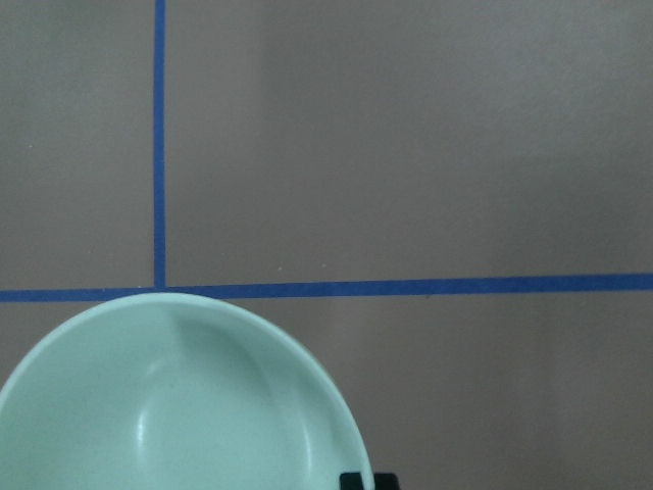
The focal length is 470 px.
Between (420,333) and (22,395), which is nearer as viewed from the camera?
(22,395)

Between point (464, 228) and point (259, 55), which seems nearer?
point (464, 228)

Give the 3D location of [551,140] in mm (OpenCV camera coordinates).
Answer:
(137, -63, 286)

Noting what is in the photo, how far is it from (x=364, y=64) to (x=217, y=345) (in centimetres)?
22.4

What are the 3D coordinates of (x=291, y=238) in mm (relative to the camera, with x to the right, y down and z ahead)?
(-25, -3, 328)

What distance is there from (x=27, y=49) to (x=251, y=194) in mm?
259

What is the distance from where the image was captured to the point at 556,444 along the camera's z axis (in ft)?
0.889

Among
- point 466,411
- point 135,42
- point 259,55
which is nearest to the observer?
point 466,411

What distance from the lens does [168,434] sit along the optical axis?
18.9cm

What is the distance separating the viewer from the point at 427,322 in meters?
0.297

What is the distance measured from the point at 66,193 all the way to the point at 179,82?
132 mm

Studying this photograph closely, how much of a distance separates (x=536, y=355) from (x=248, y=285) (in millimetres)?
191

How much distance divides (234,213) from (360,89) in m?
0.125

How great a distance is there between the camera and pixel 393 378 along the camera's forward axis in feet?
0.982

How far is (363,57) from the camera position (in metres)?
0.324

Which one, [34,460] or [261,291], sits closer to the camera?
[34,460]

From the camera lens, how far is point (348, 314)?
311 mm

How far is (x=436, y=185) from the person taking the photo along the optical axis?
30.3cm

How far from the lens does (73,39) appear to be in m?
0.397

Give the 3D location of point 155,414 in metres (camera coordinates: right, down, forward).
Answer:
(-0.069, 0.070, 0.191)

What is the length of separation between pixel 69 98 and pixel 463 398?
0.384 m

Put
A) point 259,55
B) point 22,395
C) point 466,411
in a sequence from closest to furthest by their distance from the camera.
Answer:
point 22,395, point 466,411, point 259,55

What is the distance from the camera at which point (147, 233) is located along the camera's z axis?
0.361m
